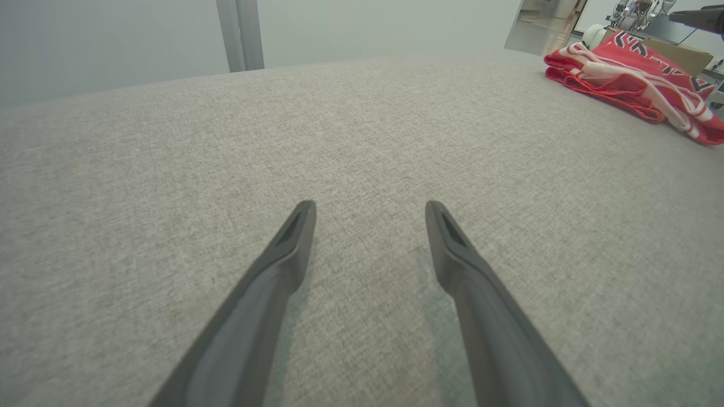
Which one is deeper in the image, the point at (121,115) or the point at (138,381)? Between the point at (121,115) and the point at (138,381), the one that lies farther from the camera is the point at (121,115).
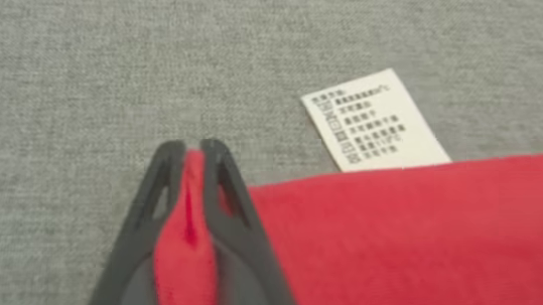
Which one is deeper in the image, the point at (89,192) or the point at (123,36)? Between the point at (89,192) and the point at (123,36), the one that lies farther from the camera is the point at (123,36).
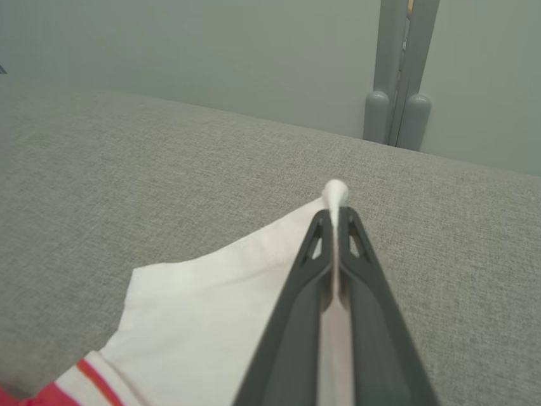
Which one is deeper in the image, the point at (73,194) or the point at (389,57)? Between the point at (73,194) and the point at (389,57), the one that lies farther from the camera is the point at (389,57).
